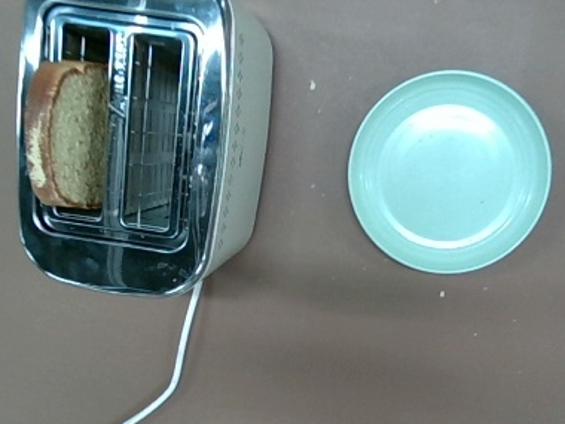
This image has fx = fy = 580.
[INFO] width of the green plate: 7.8 inches
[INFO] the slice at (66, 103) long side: 3.9 inches
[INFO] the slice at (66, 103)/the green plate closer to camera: The slice
